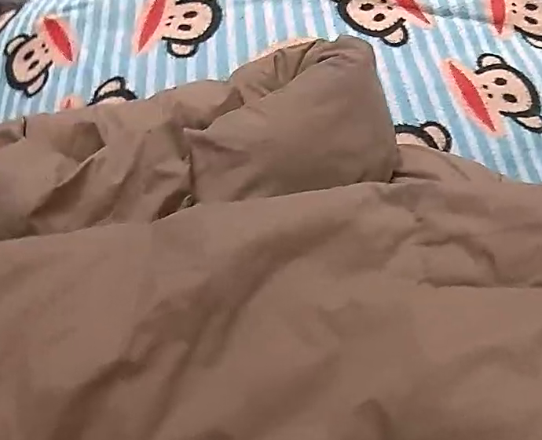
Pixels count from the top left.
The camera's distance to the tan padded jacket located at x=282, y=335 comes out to 19 centimetres.
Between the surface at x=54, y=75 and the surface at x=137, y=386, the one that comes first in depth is the surface at x=137, y=386.
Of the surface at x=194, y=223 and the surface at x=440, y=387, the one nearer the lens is the surface at x=440, y=387.
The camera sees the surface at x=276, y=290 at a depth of 20 centimetres.
